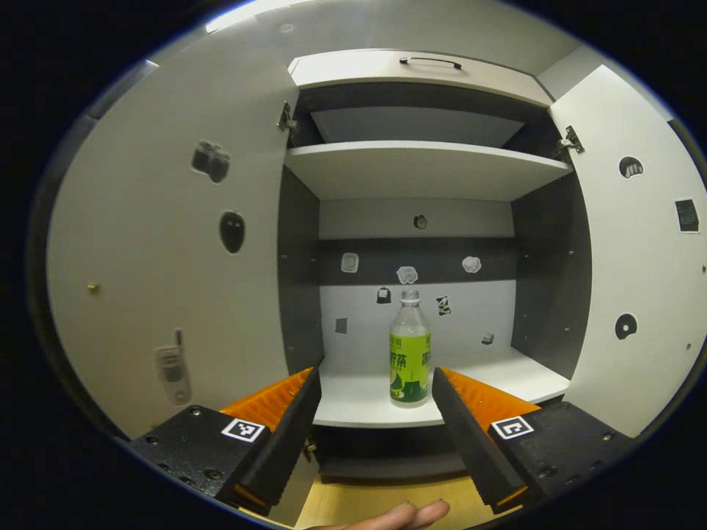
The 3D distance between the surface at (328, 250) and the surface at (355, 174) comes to 20.4 cm.
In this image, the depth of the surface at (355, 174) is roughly 38.5 cm.
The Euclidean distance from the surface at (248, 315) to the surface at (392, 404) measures 28.0 cm.
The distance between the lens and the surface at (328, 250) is 51.8 cm.
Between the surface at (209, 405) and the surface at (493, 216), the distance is 63.8 cm.
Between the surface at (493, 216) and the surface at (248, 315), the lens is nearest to the surface at (248, 315).
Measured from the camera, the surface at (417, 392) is 29.8 cm away.
